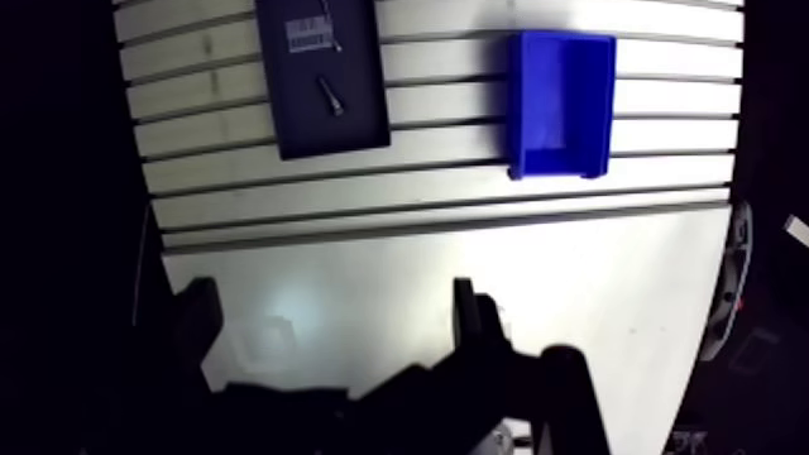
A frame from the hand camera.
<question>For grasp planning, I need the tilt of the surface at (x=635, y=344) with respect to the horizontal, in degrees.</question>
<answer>0</answer>
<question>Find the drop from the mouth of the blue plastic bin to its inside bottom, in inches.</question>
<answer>2.9</answer>
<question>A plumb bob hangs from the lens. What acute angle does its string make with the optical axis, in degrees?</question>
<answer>22</answer>
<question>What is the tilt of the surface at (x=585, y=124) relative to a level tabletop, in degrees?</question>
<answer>79</answer>
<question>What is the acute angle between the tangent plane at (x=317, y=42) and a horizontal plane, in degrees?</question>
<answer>2</answer>
